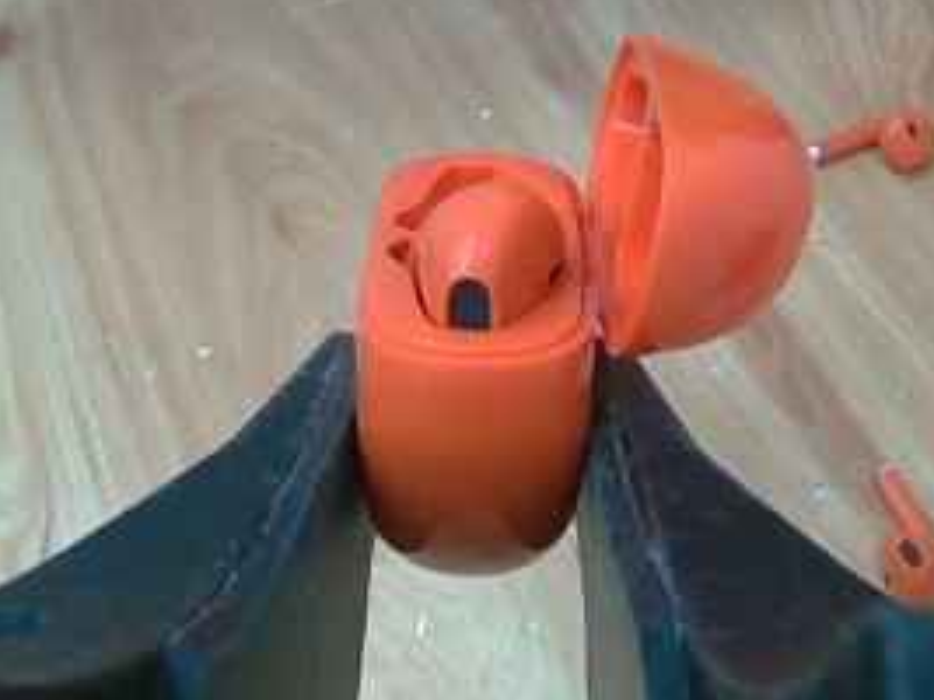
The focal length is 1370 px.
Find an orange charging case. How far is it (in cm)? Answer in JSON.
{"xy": [505, 271], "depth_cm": 11.3}
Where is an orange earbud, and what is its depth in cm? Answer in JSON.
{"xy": [911, 554], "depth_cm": 30.1}
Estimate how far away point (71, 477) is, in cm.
33.5
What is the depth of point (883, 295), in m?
0.342
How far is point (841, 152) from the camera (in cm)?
36.5
